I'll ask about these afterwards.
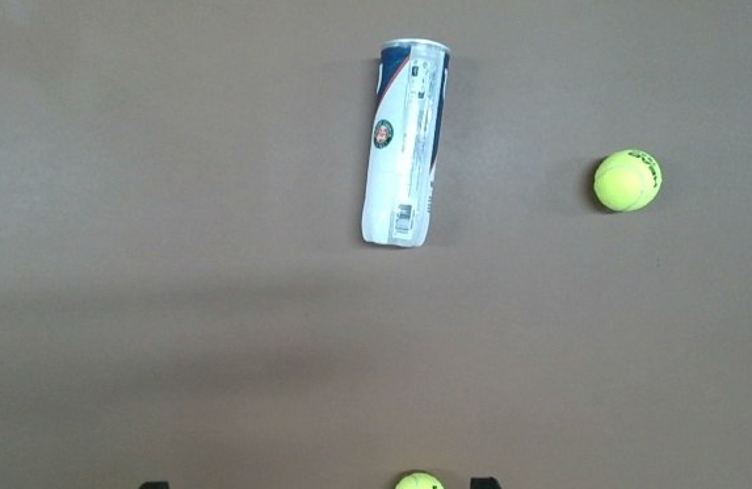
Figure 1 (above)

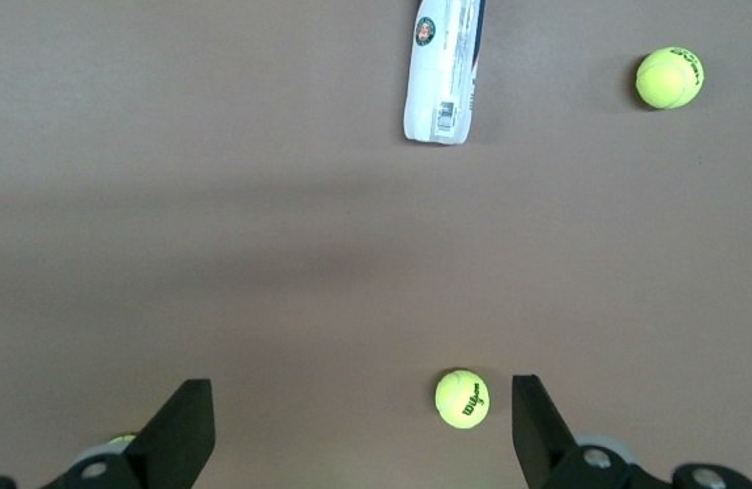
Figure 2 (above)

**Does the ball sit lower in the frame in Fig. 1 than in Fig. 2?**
yes

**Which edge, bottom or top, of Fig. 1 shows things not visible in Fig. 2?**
top

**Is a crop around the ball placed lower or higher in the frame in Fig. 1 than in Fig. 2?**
lower

